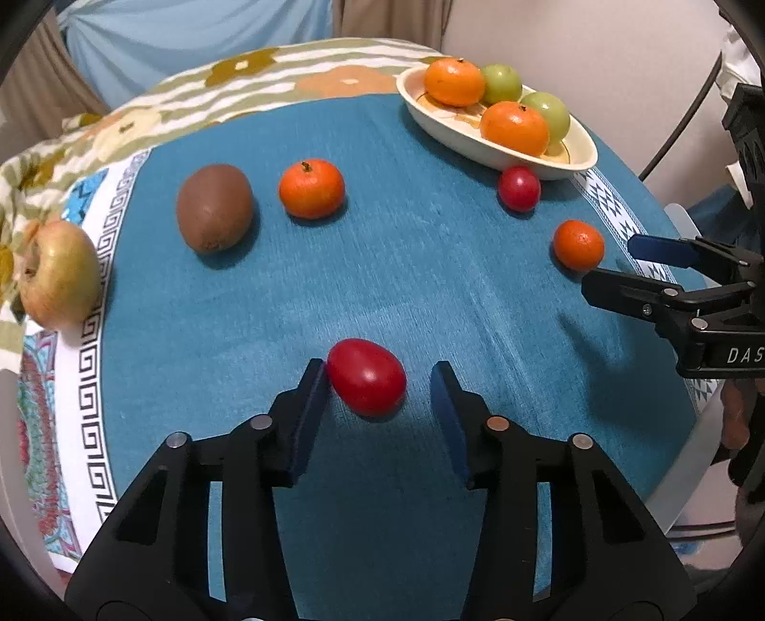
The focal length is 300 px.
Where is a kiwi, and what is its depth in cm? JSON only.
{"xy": [215, 207], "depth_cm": 13.4}
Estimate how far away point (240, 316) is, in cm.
13.9
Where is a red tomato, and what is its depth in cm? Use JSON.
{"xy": [367, 376], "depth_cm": 10.5}
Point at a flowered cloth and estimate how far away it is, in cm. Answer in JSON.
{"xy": [268, 77], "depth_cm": 65.9}
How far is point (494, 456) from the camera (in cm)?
6.6
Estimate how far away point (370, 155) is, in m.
0.205
